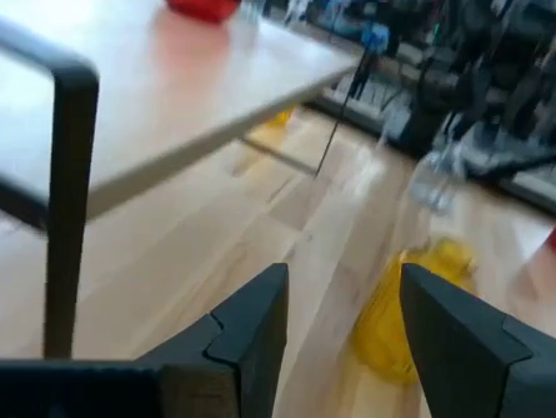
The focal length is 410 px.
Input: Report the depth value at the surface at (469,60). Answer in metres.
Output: about 0.469 metres
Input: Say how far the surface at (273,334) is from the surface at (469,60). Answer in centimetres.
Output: about 49.7 centimetres
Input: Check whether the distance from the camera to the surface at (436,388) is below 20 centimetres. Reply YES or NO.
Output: YES
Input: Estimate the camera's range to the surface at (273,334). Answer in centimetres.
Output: about 8.0 centimetres
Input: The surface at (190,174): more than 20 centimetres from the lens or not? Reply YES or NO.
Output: YES
